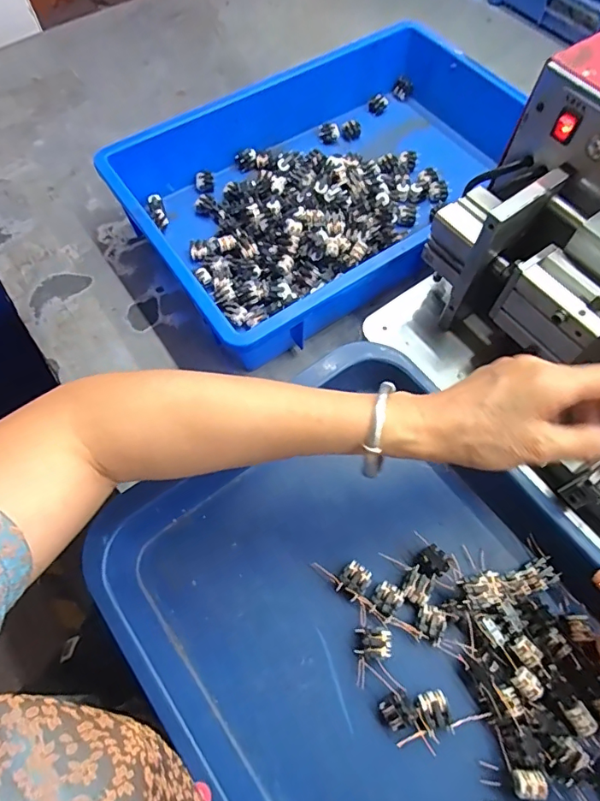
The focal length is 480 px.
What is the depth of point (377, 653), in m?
0.323
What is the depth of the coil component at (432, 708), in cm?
31.3
